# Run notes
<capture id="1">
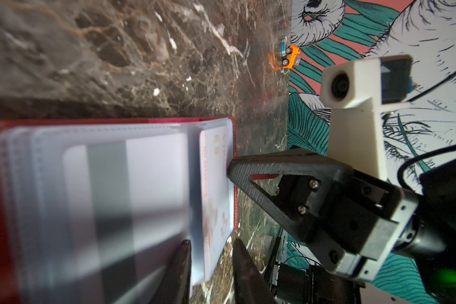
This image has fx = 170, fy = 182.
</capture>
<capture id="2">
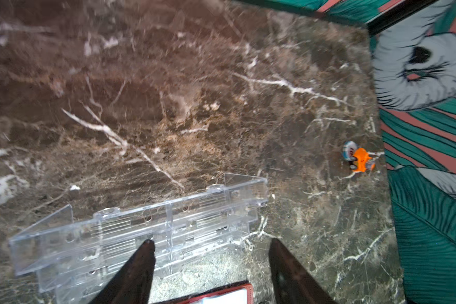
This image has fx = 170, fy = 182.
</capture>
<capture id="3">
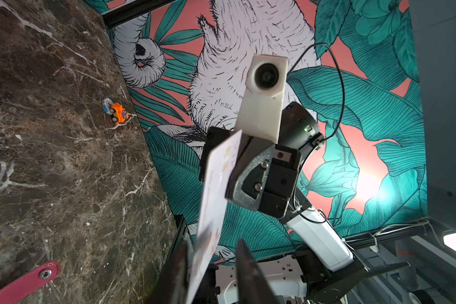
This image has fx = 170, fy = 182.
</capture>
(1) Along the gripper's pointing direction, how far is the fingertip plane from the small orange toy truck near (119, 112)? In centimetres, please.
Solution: 37.2 cm
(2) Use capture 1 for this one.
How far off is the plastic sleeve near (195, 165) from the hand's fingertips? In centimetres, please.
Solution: 4.3 cm
